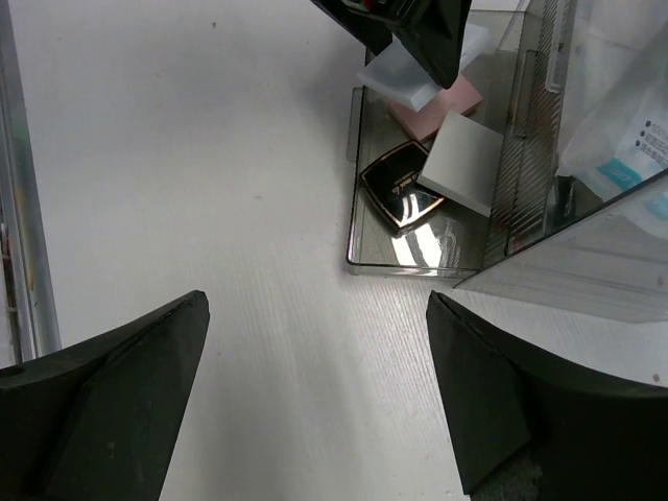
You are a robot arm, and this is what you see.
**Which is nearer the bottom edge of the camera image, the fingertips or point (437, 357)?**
point (437, 357)

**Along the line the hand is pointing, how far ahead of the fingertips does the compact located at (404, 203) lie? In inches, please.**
7.0 inches

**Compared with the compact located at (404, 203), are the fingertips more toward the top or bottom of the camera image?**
bottom

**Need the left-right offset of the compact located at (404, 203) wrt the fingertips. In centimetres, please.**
6.5 centimetres right

